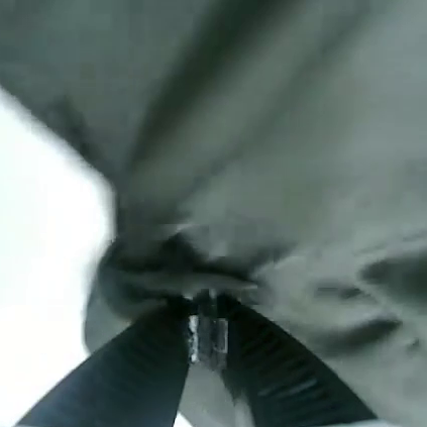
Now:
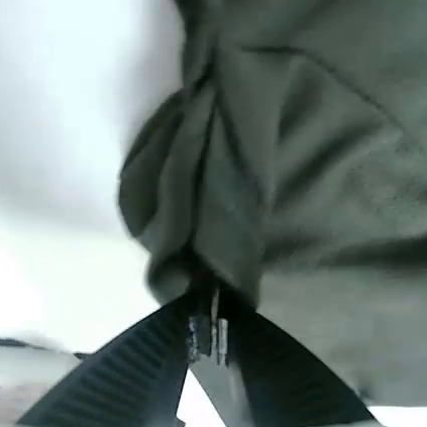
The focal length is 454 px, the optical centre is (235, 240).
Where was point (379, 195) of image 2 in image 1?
[315, 294]
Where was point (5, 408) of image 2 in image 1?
out of view
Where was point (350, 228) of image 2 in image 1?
[298, 324]
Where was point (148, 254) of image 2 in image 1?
hidden
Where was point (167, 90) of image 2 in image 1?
[108, 240]
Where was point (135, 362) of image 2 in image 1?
on the gripper
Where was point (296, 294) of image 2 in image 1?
hidden
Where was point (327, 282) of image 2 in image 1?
hidden
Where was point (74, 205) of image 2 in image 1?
[50, 339]
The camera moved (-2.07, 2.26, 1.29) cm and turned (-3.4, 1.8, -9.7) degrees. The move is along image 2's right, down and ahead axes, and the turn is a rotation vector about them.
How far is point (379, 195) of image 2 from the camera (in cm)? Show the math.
Match in image 1: (315, 294)
Lens distortion: small
Corrected for the turn = (315, 294) rotated by (3.4, -1.8, 9.7) degrees = (292, 278)
Disparity in x = 292 − 379 = -87 px
Pixels from centre = 292 − 235 = 57 px
Depth = (focal length × move right − pixels from centre × move ahead) / disparity = (454 × (-2.07) − 57 × 1.29) / (-87) = (-939.78 − 73.53) / (-87) = -1013.31 / (-87) = 11.6 cm
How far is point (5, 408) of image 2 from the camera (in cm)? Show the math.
Match in image 1: out of view, so can't triangulate
Depth by eye ≈ 17.8 cm
